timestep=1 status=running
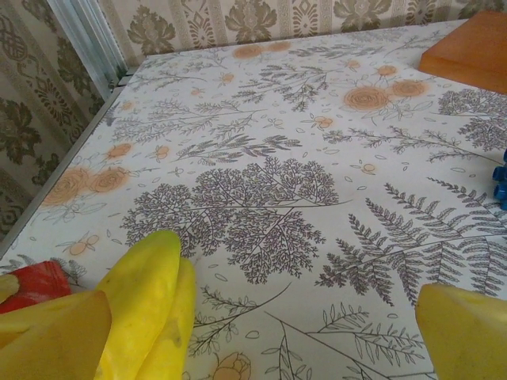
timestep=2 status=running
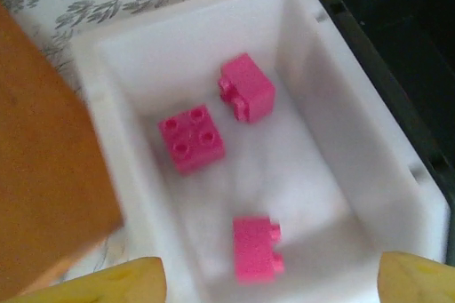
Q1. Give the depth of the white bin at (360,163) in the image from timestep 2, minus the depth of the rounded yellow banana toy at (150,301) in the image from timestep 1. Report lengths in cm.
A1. 5.3 cm

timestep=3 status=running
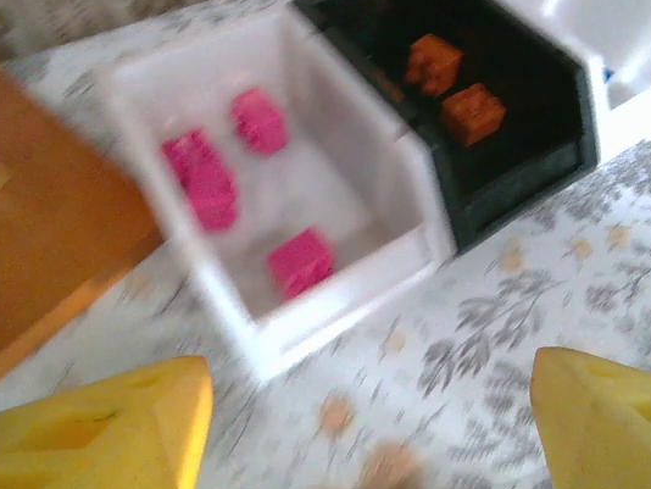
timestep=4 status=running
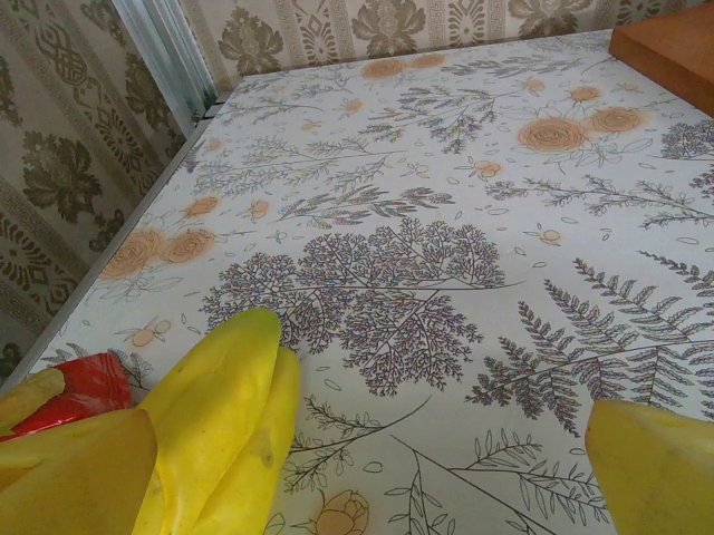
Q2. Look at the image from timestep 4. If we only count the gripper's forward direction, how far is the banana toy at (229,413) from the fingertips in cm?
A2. roughly 2.9 cm

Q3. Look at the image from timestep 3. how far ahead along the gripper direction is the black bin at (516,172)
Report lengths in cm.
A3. roughly 18.3 cm

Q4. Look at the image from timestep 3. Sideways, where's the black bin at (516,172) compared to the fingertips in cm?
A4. 8.6 cm to the right

